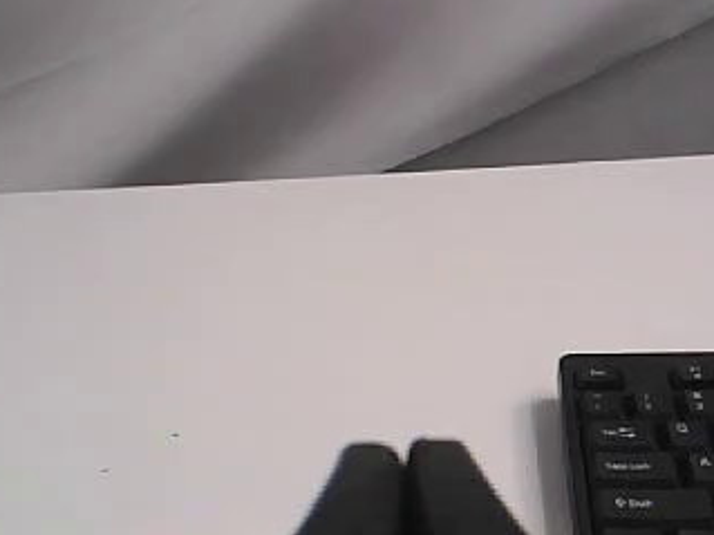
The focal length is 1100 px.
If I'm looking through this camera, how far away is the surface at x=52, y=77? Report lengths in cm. 77.2
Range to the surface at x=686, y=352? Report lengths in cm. 44.0
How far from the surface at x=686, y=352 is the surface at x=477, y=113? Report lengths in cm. 41.8
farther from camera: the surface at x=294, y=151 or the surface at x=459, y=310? surface at x=294, y=151
